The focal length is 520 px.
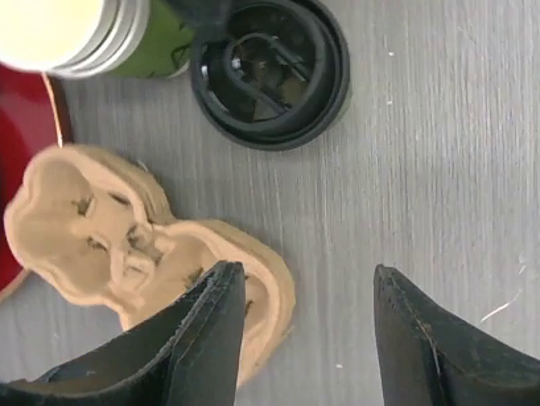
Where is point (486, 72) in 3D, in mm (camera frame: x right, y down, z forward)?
(152, -92, 352)

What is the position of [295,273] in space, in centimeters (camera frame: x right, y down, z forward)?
(2.0, 5.5, 40.6)

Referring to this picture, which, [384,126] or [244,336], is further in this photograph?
[384,126]

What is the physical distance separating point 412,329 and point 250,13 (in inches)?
8.72

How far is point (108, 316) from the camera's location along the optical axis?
1.508ft

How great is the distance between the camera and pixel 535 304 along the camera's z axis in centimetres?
35.3

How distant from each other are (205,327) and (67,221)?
0.356 m

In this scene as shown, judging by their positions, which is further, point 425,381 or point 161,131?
point 161,131

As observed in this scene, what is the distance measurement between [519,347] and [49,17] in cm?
36.8

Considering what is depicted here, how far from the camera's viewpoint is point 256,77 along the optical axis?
275 mm

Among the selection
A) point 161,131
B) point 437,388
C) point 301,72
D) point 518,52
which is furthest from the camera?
point 161,131

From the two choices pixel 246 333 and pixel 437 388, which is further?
pixel 246 333

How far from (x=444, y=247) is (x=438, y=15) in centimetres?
16.7

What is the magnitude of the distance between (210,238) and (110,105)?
171mm

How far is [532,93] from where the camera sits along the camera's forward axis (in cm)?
34.4

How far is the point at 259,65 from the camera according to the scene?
274 millimetres

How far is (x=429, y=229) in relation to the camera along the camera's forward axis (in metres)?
0.372

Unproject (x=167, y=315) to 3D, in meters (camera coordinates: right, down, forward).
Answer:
(-0.020, 0.023, 0.106)

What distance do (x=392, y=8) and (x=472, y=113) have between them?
94 millimetres

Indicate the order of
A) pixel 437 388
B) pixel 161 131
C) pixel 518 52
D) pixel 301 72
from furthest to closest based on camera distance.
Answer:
pixel 161 131 > pixel 518 52 > pixel 301 72 > pixel 437 388

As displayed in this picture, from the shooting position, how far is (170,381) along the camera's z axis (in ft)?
0.246

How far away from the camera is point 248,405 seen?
1.399ft

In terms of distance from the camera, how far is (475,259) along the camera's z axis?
36.3cm
